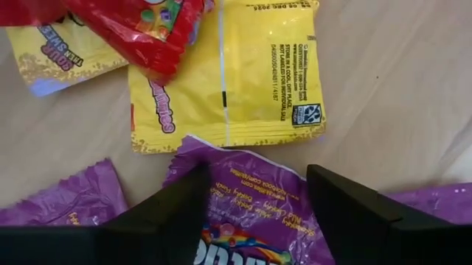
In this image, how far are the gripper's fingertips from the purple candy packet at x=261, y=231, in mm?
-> 26 mm
